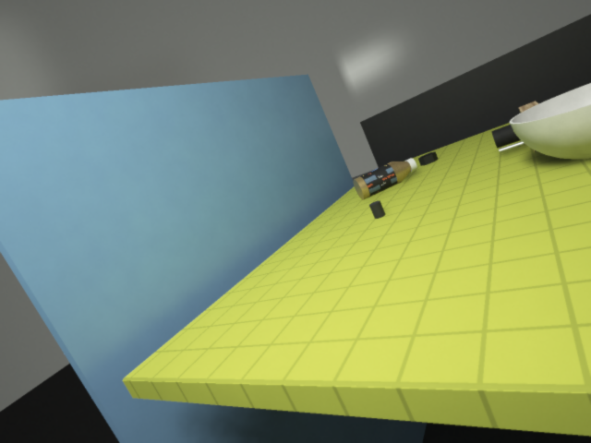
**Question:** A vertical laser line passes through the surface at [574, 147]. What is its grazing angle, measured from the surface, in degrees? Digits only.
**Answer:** 38

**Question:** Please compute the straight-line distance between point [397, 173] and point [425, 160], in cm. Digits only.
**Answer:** 14

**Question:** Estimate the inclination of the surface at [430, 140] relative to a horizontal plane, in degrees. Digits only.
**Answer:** 90

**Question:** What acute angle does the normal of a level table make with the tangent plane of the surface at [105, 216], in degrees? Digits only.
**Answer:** 0

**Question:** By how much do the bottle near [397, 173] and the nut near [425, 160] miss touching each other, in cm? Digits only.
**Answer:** 7

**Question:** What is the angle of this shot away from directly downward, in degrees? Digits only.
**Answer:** 80

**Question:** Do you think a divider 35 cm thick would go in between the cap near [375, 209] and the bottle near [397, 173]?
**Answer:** No.

